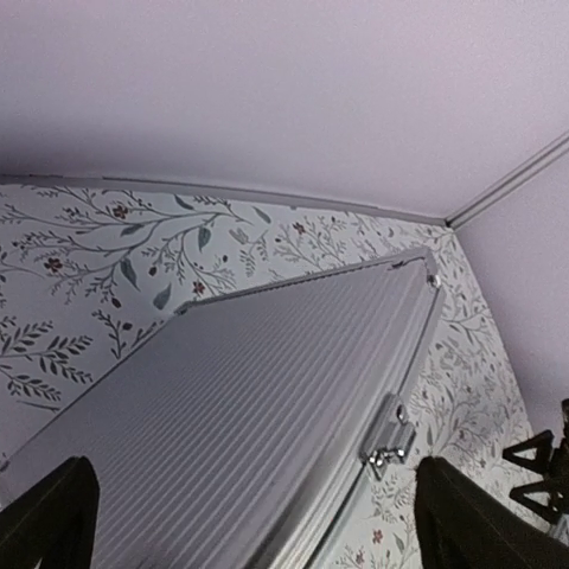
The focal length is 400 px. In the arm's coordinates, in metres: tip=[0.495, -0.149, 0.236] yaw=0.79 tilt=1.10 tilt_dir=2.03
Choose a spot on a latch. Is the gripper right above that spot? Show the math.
Latch: at (390, 439)
Where the gripper would land: (184, 488)
Gap right in the picture ≈ 0.050 m
Gap up in the picture ≈ 0.015 m
Picture right, in the arm's axes = (cos(yaw), sin(yaw)) = (cos(0.79), sin(0.79)) = (0.704, 0.710)
Picture up, in the arm's axes = (-sin(yaw), cos(yaw)) = (-0.710, 0.704)
Move = gap right * picture right + gap up * picture up = 0.050 * (0.704, 0.710) + 0.015 * (-0.710, 0.704) = (0.025, 0.046) m
Target = tip + move = (0.495, -0.149) + (0.025, 0.046) = (0.520, -0.103) m
Distance to move = sqrt(0.025^2 + 0.046^2) = 0.052 m
Lined up (within 0.02 m)? 0.052 >= 0.02, so no
